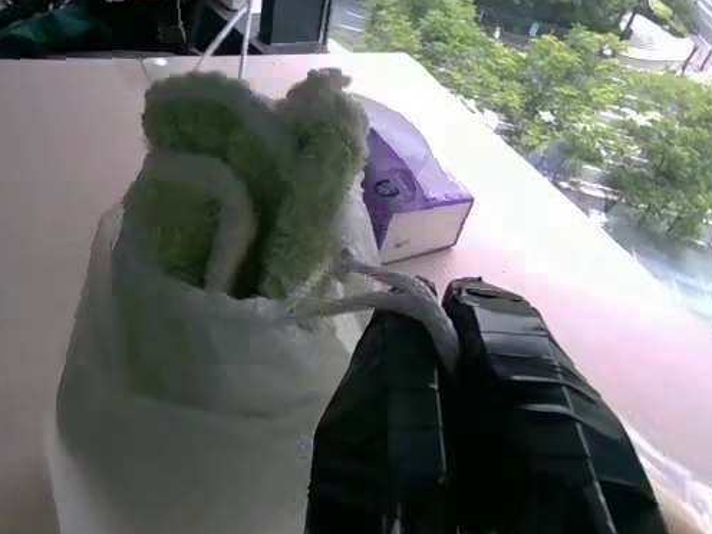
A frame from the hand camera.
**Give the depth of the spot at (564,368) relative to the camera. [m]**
about 0.068 m

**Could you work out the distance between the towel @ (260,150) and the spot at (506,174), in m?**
about 0.596 m

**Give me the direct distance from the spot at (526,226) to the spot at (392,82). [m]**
about 0.331 m

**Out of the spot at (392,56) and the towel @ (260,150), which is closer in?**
the towel @ (260,150)

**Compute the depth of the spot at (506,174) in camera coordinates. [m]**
about 0.658 m

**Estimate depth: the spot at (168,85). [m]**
about 0.121 m

